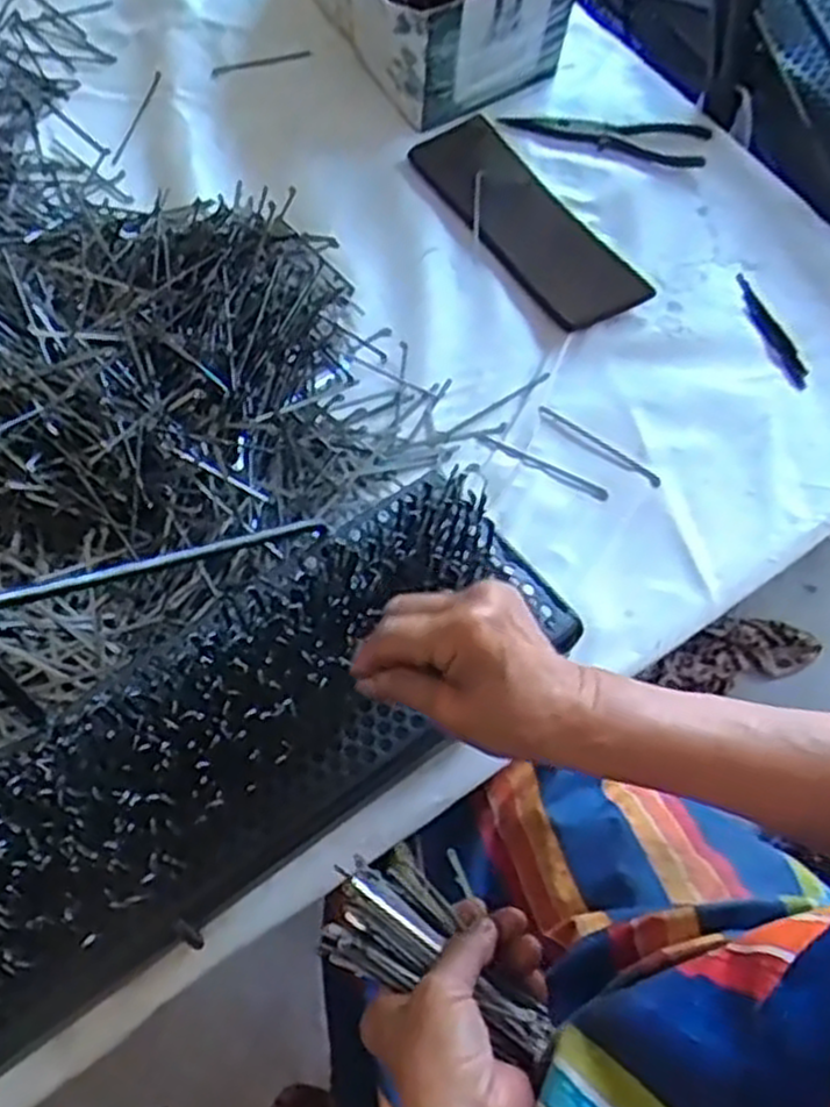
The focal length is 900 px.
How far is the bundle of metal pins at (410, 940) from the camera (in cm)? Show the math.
Edges: (335, 901), (555, 1027)
Physical size parallel to the image plane ≈ 13.2 cm
Apparent size = √((555 − 335)² + (1027 − 901)²) = 254 px
Depth = focal length × physical size ÷ apparent size = 900 × 13.2 ÷ 254 = 46.8 cm
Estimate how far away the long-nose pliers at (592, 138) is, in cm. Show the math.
Edges: (501, 124), (712, 135)
Physical size parallel to the image plane ≈ 19.8 cm
Apparent size = √((712 − 501)² + (135 − 124)²) = 211 px
Depth = focal length × physical size ÷ apparent size = 900 × 19.8 ÷ 211 = 84.5 cm
